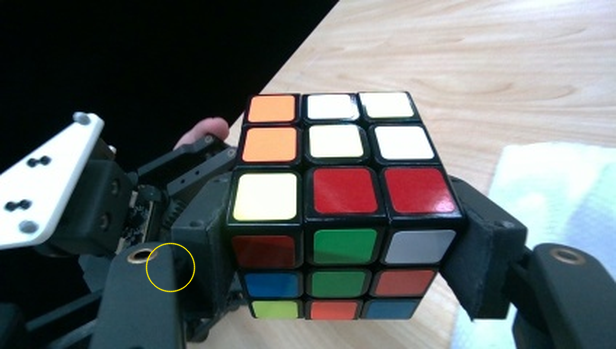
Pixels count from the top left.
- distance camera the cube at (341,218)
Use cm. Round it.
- 7 cm
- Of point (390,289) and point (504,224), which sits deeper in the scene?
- Point (390,289)
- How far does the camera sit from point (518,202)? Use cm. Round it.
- 20 cm
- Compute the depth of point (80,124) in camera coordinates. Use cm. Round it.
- 14 cm
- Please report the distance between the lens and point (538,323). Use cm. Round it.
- 6 cm
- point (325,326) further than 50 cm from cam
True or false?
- False
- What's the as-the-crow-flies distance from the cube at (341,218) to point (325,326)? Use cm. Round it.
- 18 cm
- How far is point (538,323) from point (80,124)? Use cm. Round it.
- 18 cm
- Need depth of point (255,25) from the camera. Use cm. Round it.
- 97 cm
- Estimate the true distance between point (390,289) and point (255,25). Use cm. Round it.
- 102 cm
